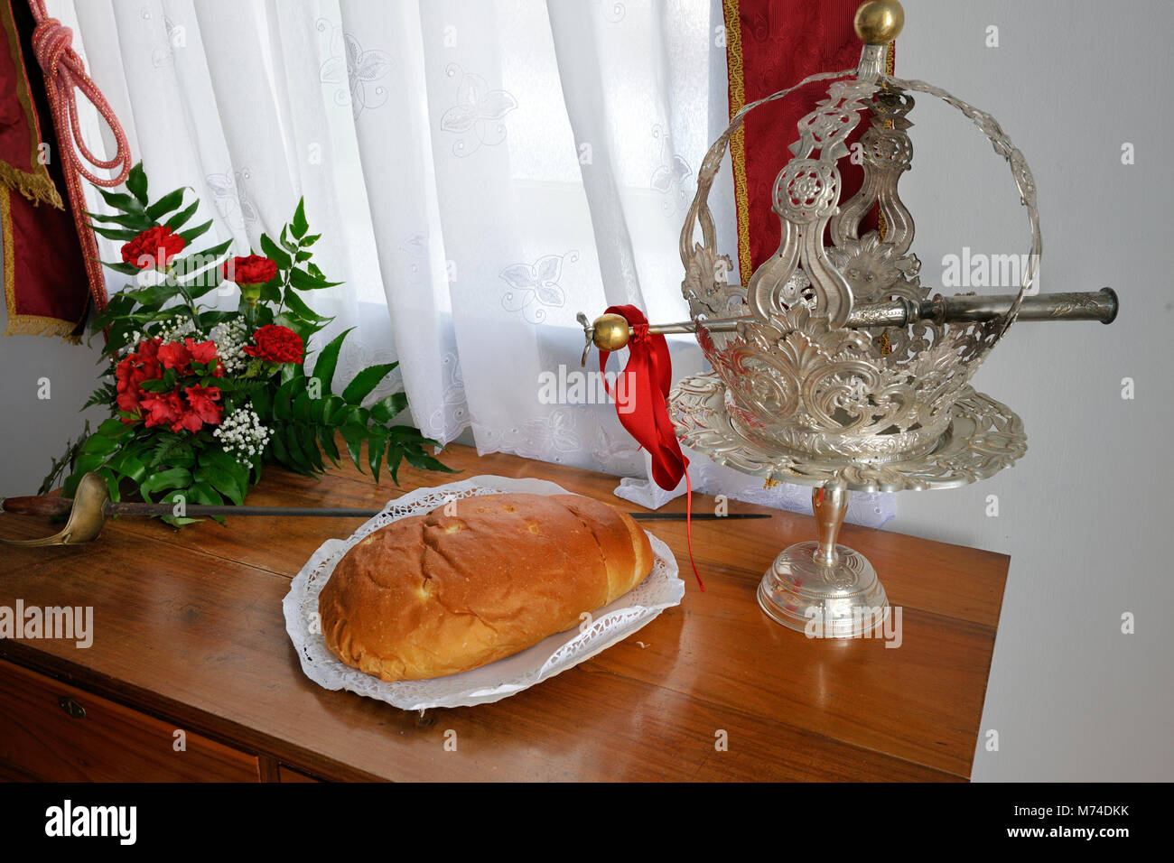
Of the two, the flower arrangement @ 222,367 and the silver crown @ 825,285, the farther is the flower arrangement.
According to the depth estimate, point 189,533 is 120.2 cm from the camera.
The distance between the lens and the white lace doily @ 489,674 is 95.8 cm.
